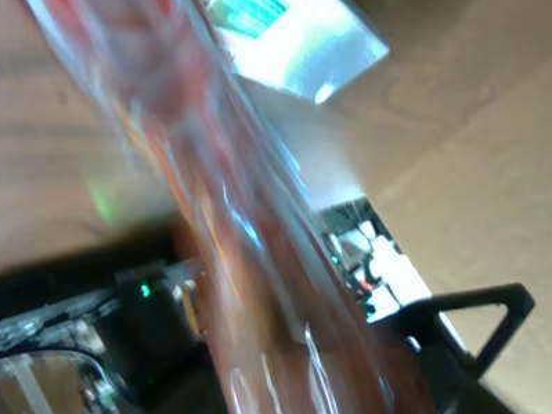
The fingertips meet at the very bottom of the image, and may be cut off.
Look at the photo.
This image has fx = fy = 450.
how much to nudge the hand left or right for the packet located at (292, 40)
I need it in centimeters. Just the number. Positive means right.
-1.8
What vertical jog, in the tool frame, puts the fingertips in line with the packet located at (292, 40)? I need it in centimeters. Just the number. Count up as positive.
6.3
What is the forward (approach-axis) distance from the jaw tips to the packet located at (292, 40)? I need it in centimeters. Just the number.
12.8
